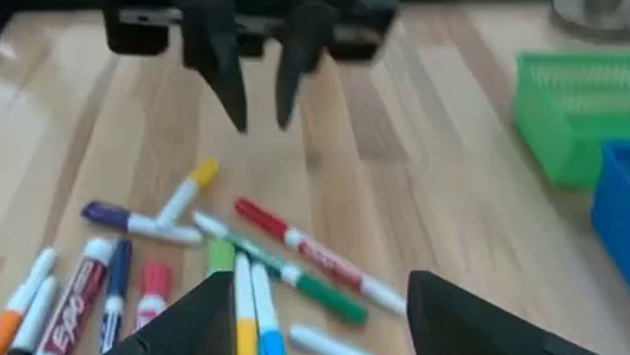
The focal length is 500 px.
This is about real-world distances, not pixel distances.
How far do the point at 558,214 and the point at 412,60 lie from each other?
224mm

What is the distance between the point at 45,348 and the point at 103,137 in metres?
0.204

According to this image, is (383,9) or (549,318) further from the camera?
(383,9)

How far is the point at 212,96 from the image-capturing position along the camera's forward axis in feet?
1.507

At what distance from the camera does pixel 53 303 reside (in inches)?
11.14

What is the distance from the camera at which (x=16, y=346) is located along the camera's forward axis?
0.830 ft

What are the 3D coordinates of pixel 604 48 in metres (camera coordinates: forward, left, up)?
(0.560, -0.306, 0.136)

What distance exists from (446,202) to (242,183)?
0.151 meters

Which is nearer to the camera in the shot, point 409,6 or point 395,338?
point 395,338

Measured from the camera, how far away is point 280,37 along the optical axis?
33.0cm

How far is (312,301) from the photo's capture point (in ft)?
0.985

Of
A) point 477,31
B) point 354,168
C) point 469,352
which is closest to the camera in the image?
point 469,352

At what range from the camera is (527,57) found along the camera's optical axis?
0.422 m

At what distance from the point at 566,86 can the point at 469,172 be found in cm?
12.3

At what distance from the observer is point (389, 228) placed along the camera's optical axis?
1.149 ft

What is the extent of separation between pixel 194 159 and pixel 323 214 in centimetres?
11.6

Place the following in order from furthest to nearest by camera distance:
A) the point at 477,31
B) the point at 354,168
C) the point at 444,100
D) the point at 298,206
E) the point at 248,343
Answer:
the point at 477,31, the point at 444,100, the point at 354,168, the point at 298,206, the point at 248,343

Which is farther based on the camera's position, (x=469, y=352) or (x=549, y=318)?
(x=549, y=318)

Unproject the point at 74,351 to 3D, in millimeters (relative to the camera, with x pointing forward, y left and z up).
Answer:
(264, 135, -97)

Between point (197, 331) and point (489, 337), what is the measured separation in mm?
44

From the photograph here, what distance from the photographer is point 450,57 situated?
1.742 ft

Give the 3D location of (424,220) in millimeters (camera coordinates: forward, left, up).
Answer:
(357, -76, -31)

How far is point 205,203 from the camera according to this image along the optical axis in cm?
35.7
